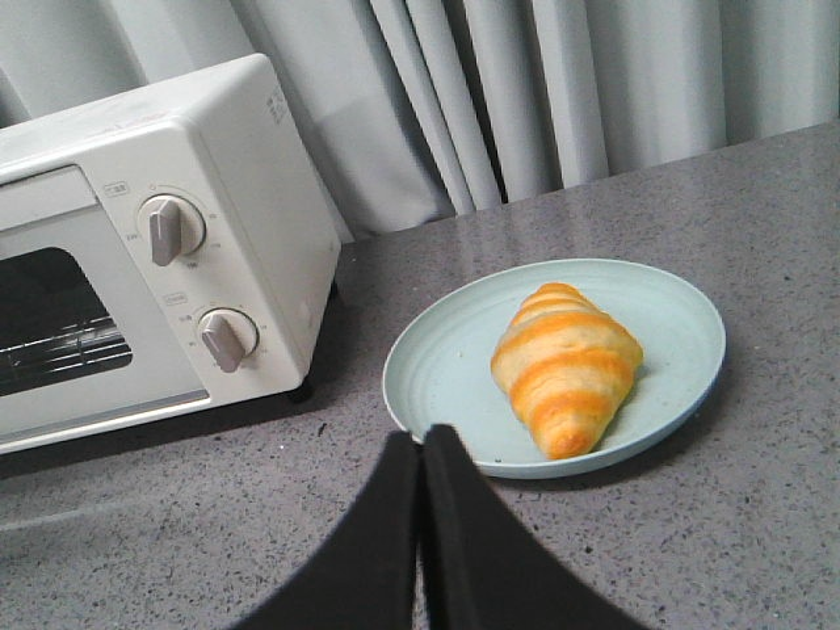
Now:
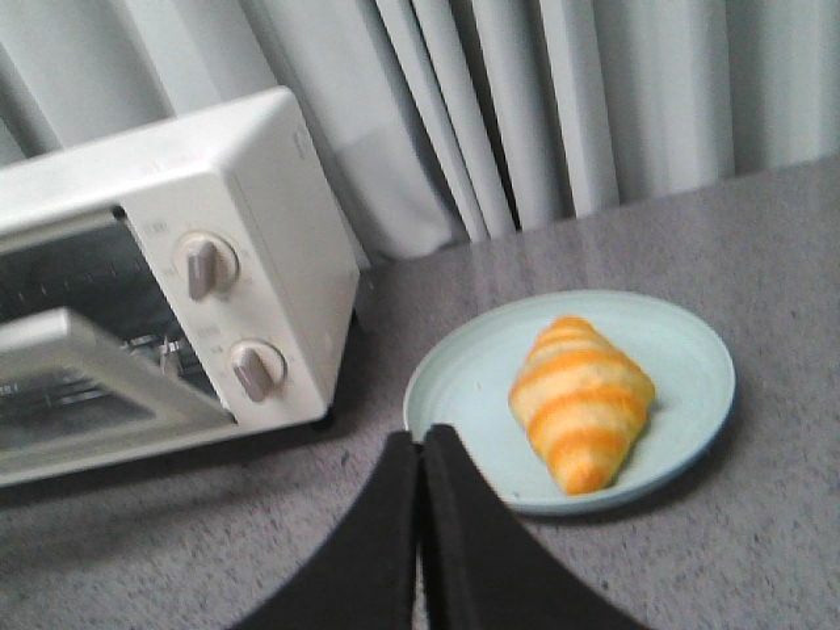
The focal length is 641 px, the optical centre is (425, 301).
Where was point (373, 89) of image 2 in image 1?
[354, 57]
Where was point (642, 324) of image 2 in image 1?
[630, 290]
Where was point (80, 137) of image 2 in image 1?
[52, 107]
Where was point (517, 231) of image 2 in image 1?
[504, 203]
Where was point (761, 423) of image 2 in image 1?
[752, 385]
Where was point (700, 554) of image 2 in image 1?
[688, 516]
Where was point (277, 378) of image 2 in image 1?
[249, 347]
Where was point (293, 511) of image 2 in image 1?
[267, 482]
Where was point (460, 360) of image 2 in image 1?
[442, 329]
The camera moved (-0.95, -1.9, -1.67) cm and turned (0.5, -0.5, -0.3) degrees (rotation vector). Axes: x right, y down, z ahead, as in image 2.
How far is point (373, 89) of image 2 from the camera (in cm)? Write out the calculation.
Same point in image 1: (354, 57)
Lens distortion: small
Corrected for the turn = (354, 57) rotated by (-0.5, 0.5, 0.3) degrees = (361, 63)
Parallax in y = 63 - 89 = -26 px
Pixels from centre = 63 - 301 = -238 px
Depth = (focal length * move down - pixels from centre * move ahead) / parallax = (641 * (-1.9) - (-238) * (-1.67)) / (-26) = (-1217.9 - 397.46) / (-26) = -1615.36 / (-26) = 62.1 cm
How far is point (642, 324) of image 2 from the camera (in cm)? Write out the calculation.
Same point in image 1: (630, 290)
Lens distortion: small
Corrected for the turn = (630, 290) rotated by (-0.5, 0.5, 0.3) degrees = (636, 297)
Parallax in y = 297 - 324 = -27 px
Pixels from centre = 297 - 301 = -4 px
Depth = (focal length * move down - pixels from centre * move ahead) / parallax = (641 * (-1.9) - (-4) * (-1.67)) / (-27) = (-1217.9 - 6.68) / (-27) = -1224.58 / (-27) = 45.4 cm
